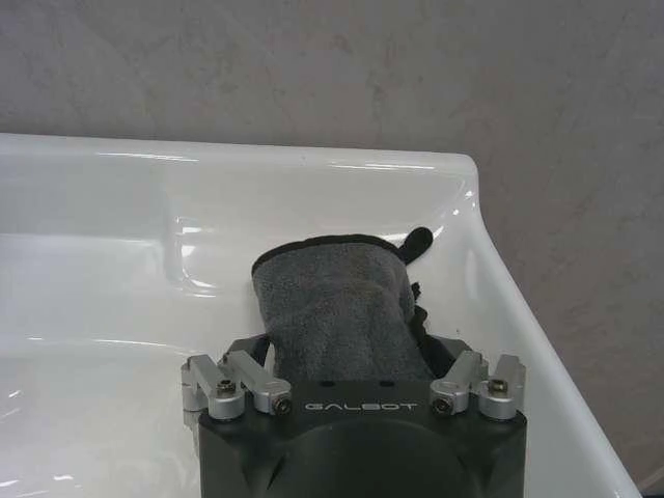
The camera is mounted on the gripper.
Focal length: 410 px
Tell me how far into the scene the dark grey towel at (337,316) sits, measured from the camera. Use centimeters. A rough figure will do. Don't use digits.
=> eighteen centimetres
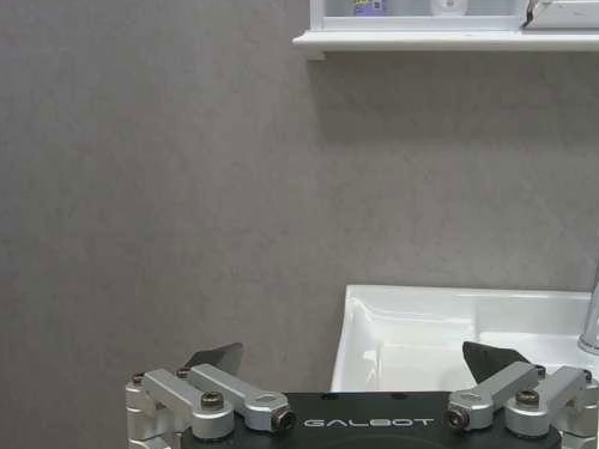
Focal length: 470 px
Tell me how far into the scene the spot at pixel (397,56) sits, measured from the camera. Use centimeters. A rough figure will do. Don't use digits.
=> seventy-two centimetres
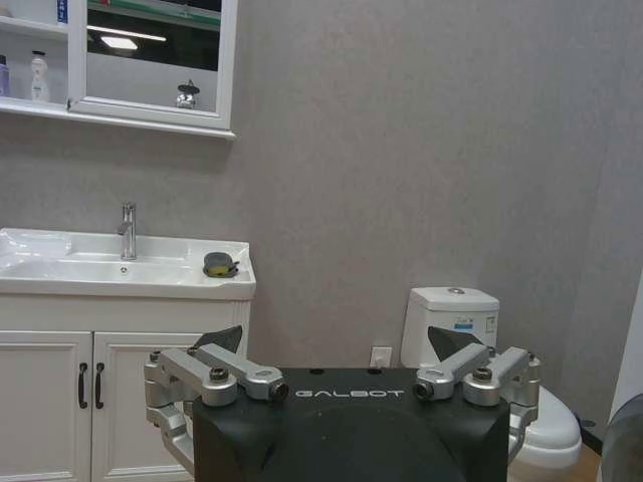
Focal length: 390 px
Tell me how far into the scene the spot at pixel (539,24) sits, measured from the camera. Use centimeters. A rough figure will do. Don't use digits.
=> one hundred fifty-eight centimetres
